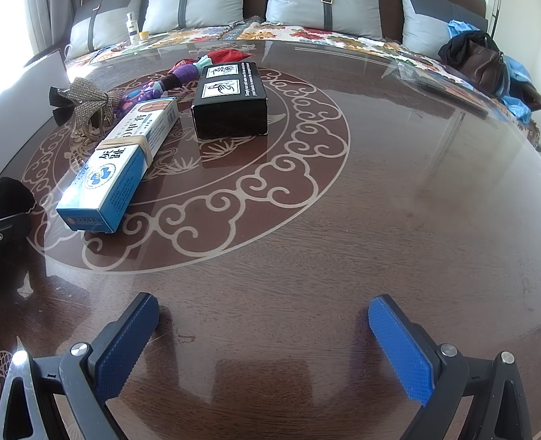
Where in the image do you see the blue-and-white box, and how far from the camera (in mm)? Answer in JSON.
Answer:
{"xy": [125, 165], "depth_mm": 132}

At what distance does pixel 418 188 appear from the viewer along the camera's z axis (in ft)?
0.54

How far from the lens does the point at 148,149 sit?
0.16m

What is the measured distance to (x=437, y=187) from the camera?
0.17 metres

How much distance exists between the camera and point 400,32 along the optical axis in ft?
2.88

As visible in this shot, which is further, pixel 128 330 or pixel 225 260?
pixel 225 260

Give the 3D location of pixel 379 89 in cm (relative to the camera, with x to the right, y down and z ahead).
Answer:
(14.7, -17.4, 27.7)

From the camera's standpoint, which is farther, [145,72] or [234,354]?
[145,72]

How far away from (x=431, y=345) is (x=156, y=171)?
190mm

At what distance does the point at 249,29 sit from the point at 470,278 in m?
1.07

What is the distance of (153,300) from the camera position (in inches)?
4.02

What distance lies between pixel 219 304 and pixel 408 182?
158mm

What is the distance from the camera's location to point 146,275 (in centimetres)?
11.9

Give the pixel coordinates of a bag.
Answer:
(480,60)

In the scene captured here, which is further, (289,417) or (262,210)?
(262,210)

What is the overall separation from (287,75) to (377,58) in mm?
259

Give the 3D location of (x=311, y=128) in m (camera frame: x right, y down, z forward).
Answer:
(0.035, -0.078, 0.202)

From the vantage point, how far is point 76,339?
92mm

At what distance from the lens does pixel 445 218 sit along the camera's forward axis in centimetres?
14.8
